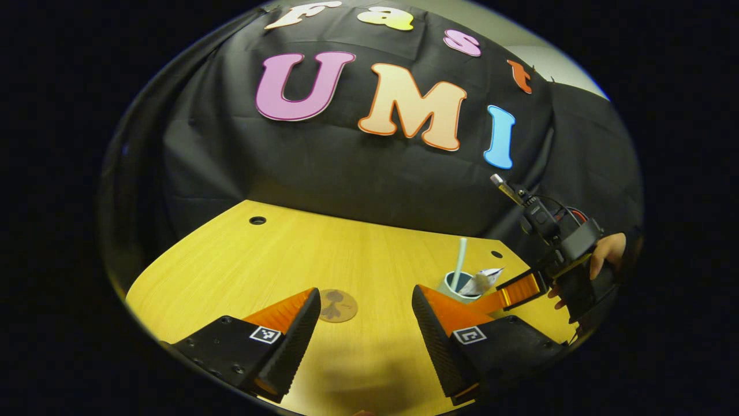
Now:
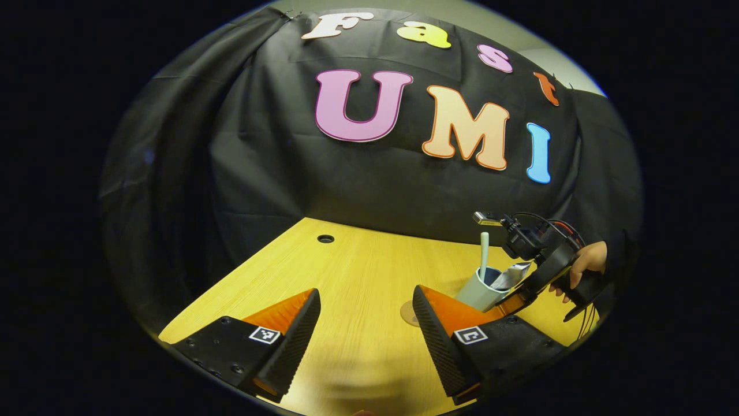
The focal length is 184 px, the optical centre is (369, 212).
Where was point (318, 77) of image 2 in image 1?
[265, 62]
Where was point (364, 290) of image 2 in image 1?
[279, 273]
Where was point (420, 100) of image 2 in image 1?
[363, 78]
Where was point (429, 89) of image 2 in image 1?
[374, 66]
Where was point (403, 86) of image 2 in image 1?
[344, 64]
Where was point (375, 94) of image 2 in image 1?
[314, 73]
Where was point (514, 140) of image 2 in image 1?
[471, 121]
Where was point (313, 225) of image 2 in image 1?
[250, 207]
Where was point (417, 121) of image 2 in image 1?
[358, 98]
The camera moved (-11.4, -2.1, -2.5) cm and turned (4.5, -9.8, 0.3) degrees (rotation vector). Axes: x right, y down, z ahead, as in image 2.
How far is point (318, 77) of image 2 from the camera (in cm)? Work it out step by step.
In image 1: (265, 62)
Lens distortion: too large to triangulate
Depth by eye ≈ 44.7 cm
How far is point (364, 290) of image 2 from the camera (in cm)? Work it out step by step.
In image 1: (279, 273)
Lens distortion: too large to triangulate
Depth by eye ≈ 36.5 cm
